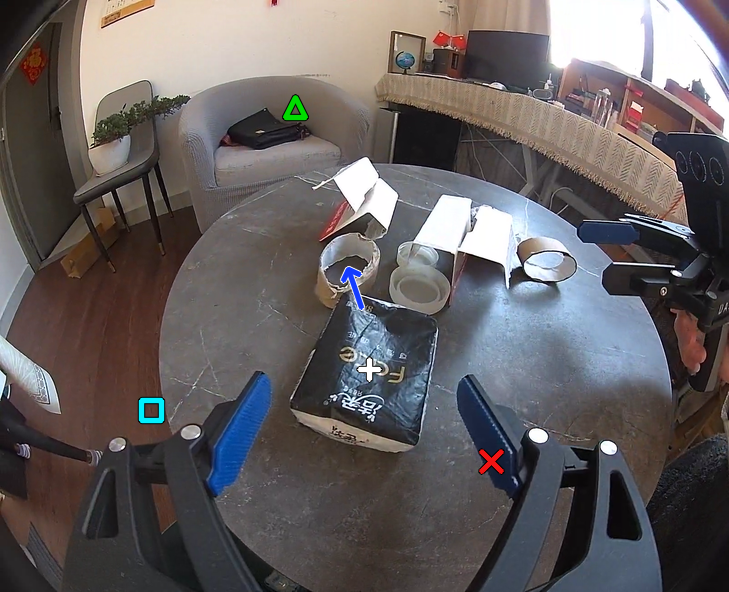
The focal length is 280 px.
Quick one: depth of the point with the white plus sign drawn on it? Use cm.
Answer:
Approximately 12.0 centimeters
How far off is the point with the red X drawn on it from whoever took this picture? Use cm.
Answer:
Approximately 7.1 centimeters
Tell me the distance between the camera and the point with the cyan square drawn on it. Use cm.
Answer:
Approximately 56.0 centimeters
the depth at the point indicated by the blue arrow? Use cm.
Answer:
Approximately 20.0 centimeters
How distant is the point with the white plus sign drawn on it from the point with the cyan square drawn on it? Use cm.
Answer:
Approximately 77.4 centimeters
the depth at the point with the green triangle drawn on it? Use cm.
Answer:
Approximately 105.8 centimeters
